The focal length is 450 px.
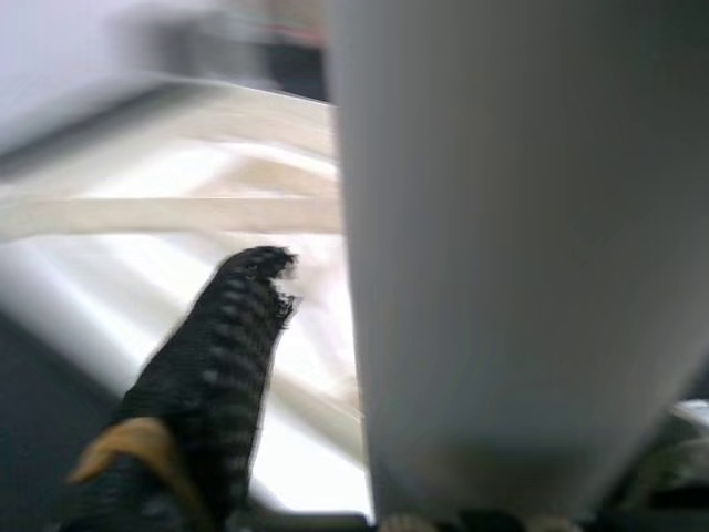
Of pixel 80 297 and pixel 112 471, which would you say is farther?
pixel 80 297

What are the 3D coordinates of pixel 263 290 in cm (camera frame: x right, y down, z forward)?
(-1.7, 0.6, 8.3)

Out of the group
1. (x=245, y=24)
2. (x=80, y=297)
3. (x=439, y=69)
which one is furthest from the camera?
(x=245, y=24)

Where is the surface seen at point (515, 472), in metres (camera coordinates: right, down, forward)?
(0.024, 0.031, 0.066)

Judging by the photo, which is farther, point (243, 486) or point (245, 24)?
point (245, 24)

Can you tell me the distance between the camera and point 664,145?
0.039m

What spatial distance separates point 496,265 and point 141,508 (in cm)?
5.0

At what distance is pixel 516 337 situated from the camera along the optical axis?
0.060 meters

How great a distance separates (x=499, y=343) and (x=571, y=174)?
1.05 inches

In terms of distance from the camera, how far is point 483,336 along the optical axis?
62 mm

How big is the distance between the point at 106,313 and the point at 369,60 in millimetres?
360

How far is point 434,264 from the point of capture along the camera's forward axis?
0.201ft

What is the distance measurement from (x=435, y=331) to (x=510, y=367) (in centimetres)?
1.1

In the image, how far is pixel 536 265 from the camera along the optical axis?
54mm

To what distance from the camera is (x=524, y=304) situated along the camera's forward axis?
0.057 metres

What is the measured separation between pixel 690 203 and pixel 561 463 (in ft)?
0.134

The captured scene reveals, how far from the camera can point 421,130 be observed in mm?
48

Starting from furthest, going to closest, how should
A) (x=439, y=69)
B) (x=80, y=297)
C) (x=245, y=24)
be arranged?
(x=245, y=24)
(x=80, y=297)
(x=439, y=69)

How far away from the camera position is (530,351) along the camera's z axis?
60mm

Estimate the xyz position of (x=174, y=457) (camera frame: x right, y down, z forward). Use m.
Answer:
(-0.024, 0.026, 0.060)

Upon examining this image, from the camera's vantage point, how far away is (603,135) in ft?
0.132

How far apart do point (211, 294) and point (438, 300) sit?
4.2cm

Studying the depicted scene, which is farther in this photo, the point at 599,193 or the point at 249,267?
the point at 249,267
